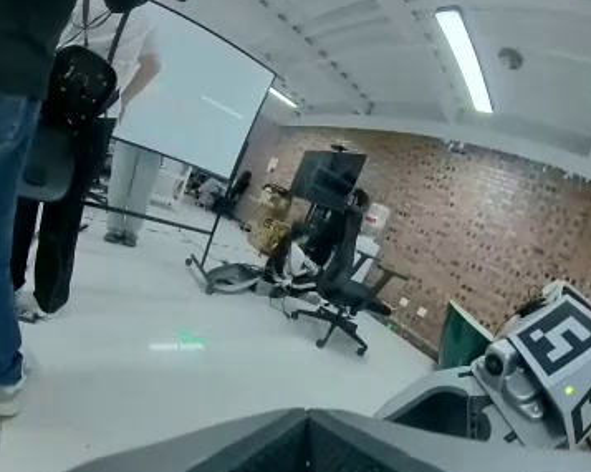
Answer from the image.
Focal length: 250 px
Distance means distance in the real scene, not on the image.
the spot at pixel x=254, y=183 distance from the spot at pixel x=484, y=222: 6.30 metres
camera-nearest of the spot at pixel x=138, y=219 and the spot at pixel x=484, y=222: the spot at pixel x=138, y=219
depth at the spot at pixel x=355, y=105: 5.10 metres
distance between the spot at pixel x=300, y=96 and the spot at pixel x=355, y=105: 1.95 metres
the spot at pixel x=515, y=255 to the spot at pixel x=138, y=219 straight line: 4.87 metres
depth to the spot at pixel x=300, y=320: 2.67 metres
